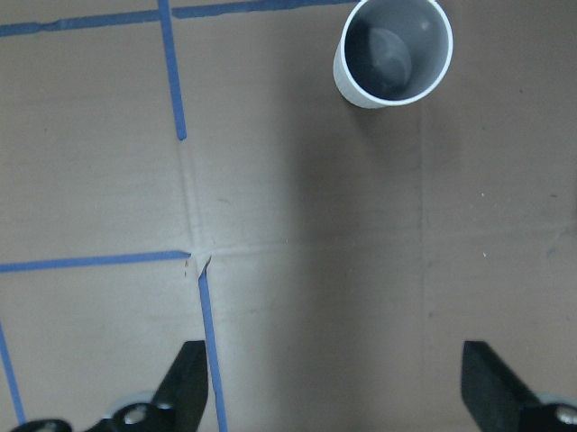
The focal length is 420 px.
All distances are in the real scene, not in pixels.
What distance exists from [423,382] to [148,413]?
44.9 centimetres

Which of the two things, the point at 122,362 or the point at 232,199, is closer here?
the point at 232,199

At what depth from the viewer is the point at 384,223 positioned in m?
0.446

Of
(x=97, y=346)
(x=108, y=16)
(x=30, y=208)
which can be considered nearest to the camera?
(x=108, y=16)

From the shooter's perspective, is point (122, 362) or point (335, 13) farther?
point (122, 362)

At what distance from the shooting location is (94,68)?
16.27 inches

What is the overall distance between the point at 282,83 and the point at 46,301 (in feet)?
1.145

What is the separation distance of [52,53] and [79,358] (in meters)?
0.330

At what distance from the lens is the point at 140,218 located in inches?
17.44

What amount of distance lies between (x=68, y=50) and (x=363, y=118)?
29.9cm

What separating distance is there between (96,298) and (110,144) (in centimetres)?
17.0

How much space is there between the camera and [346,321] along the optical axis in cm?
46.9

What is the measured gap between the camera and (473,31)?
0.410m

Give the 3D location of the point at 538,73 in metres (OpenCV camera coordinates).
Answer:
(0.248, -0.145, 0.418)

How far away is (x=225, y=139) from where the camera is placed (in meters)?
0.428

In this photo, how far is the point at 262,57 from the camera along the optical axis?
16.21 inches

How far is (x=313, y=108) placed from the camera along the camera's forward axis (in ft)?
1.384

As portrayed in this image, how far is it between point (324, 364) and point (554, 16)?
0.435 meters

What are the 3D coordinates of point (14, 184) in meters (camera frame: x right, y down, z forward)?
(-0.288, -0.034, 0.435)

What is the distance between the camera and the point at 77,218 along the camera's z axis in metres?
0.443

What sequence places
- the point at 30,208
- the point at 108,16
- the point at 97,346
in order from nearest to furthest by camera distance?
the point at 108,16 < the point at 30,208 < the point at 97,346

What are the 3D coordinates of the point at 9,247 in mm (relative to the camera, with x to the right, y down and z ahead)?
(-303, 33, 448)
